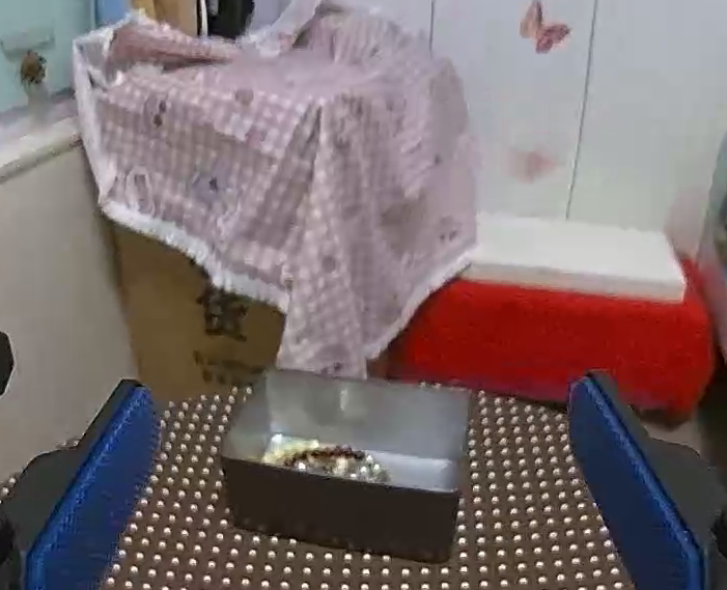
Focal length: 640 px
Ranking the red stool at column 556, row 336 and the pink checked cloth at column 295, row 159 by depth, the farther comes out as the red stool.
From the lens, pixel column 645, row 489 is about 3.6in away.
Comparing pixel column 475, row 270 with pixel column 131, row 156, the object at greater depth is pixel column 475, row 270.
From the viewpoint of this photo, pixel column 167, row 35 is 41.5in away.
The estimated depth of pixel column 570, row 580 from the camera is 14.0in.
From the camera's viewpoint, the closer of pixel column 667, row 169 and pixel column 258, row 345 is pixel column 258, row 345.
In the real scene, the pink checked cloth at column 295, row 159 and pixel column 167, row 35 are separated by 15.7in, point to point.
